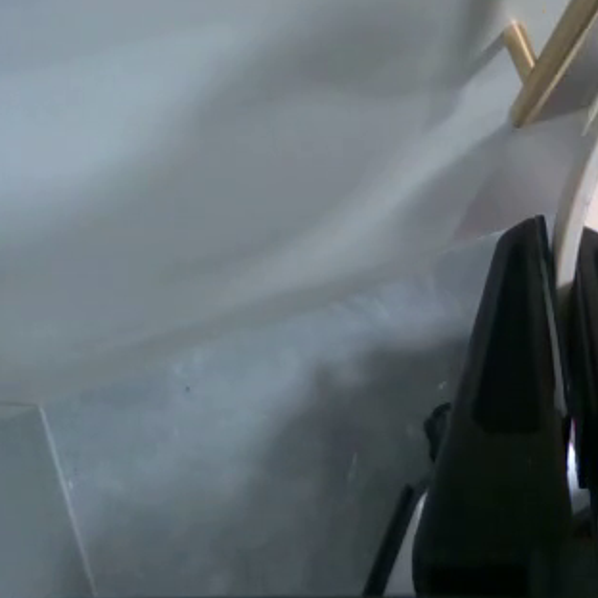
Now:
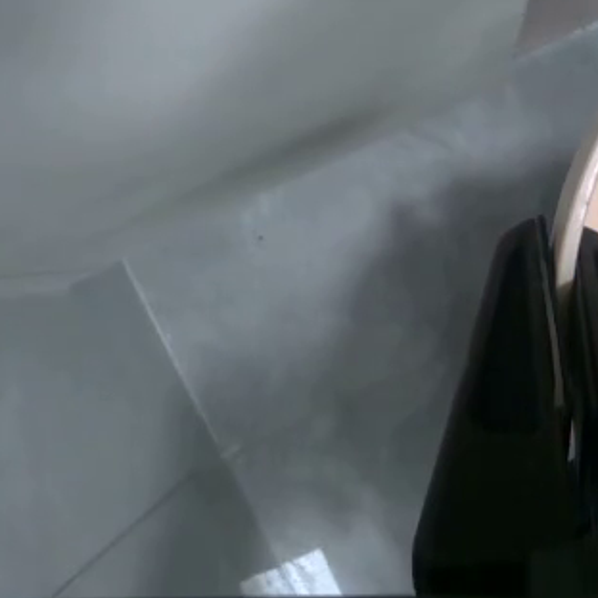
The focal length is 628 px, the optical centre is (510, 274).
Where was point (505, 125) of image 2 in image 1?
[422, 304]
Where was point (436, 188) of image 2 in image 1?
[358, 354]
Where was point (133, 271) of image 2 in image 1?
[53, 413]
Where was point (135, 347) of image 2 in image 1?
[44, 489]
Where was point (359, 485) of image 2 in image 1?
out of view
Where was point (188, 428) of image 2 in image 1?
[77, 580]
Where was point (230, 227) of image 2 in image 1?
[161, 376]
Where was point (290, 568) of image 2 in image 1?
out of view
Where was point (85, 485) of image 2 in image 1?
out of view
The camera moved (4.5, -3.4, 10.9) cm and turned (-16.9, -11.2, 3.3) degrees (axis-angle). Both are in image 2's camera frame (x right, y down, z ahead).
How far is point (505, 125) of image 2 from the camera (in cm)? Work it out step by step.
Match in image 1: (422, 304)
Lens distortion: small
Without the rotation = (422, 304) rotated by (16.9, 11.2, -3.3) degrees = (542, 117)
Shift in x = 542 - 505 = 37 px
Pixels from centre = 542 - 510 = 32 px
Depth = (focal length × move right - pixels from centre × move ahead) / shift = (628 × 4.5 - 32 × 10.9) / 37 = (2826 - 348.8) / 37 = 2477.2 / 37 = 67.0 cm
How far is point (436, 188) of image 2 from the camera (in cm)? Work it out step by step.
Match in image 1: (358, 354)
Lens distortion: small
Without the rotation = (358, 354) rotated by (16.9, 11.2, -3.3) degrees = (483, 172)
Shift in x = 483 - 436 = 47 px
Pixels from centre = 483 - 510 = -27 px
Depth = (focal length × move right - pixels from centre × move ahead) / shift = (628 × 4.5 - (-27) × 10.9) / 47 = (2826 - (-294.3)) / 47 = 3120.3 / 47 = 66.4 cm
